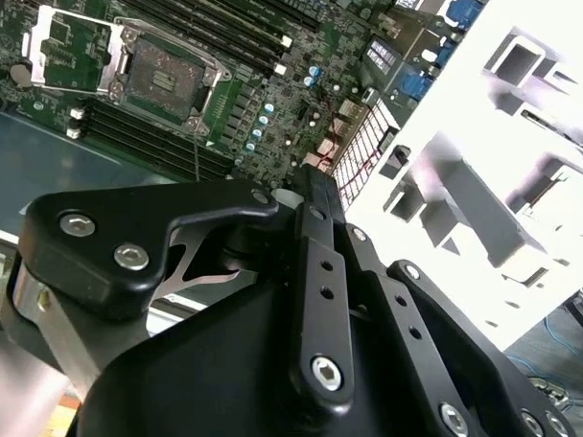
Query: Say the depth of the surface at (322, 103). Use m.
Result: 0.33
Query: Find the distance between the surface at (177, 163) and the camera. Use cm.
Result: 37
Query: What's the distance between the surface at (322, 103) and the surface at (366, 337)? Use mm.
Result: 278
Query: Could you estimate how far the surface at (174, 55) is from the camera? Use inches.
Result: 12
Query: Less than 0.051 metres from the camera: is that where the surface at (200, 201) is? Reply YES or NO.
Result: NO
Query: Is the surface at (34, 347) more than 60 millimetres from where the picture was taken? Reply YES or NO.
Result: YES
